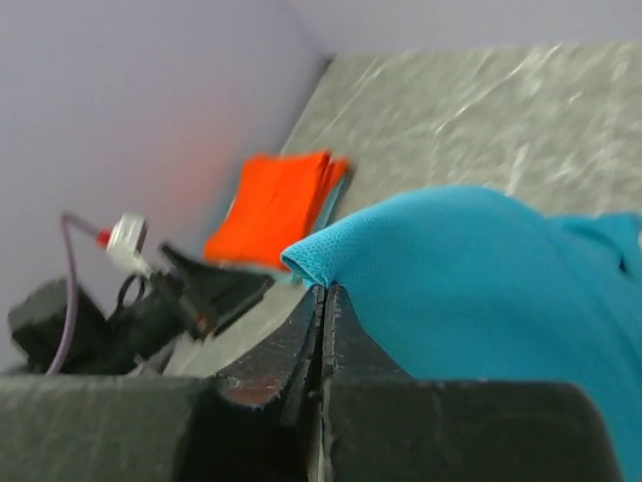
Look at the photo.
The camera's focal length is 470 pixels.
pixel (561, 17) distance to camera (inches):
23.6
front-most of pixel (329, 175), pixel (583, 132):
pixel (583, 132)
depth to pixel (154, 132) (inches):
31.4
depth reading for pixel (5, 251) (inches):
27.3
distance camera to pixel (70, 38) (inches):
27.0
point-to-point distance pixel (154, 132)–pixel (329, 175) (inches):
12.1
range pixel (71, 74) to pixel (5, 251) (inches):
10.7
